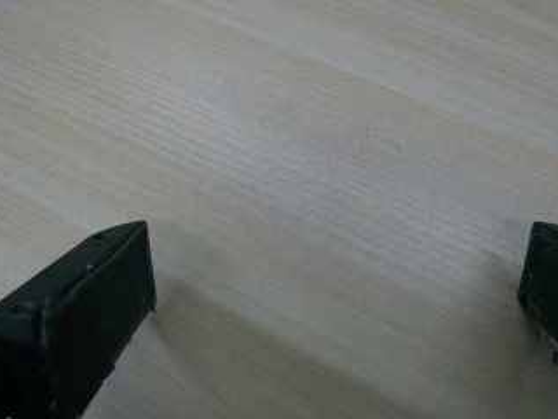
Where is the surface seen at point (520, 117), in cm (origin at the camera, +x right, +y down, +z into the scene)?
(7.6, -2.9, 11.4)

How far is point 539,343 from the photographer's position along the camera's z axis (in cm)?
9.3

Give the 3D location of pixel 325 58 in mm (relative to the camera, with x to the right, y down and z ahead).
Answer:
(16, -52, 128)

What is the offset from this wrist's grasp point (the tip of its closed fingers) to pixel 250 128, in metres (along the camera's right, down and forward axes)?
(-0.025, -0.032, 0.010)

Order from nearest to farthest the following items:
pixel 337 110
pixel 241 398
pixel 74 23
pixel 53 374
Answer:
1. pixel 53 374
2. pixel 241 398
3. pixel 337 110
4. pixel 74 23

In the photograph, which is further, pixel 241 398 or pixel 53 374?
pixel 241 398

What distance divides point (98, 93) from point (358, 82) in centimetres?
8.7

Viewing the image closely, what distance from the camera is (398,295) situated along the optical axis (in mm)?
100

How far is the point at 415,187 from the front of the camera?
0.110m

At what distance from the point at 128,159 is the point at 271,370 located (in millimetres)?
77

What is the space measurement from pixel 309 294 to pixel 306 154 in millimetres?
42

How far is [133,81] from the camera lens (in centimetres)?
13.2

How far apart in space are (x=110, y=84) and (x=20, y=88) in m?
0.031

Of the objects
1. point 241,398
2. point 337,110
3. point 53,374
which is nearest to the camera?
point 53,374

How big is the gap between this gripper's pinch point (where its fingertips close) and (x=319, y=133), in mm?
31

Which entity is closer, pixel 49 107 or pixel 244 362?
pixel 244 362

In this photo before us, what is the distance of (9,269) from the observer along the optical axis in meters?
0.113

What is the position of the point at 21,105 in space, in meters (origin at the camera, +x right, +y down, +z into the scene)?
(-0.086, -0.035, 0.132)

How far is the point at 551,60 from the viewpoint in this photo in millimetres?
121

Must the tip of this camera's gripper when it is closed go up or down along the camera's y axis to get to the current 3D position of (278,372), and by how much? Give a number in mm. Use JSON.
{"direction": "down", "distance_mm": 35}

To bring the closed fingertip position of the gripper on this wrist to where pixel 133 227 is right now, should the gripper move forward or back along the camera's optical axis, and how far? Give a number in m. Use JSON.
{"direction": "back", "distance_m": 0.029}

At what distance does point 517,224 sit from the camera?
0.103 m

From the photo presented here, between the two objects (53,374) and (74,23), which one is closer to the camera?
(53,374)

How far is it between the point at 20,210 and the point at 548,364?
154 mm

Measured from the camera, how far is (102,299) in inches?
2.68

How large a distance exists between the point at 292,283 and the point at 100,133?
3.11 inches

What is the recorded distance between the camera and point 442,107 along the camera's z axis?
11.8 centimetres
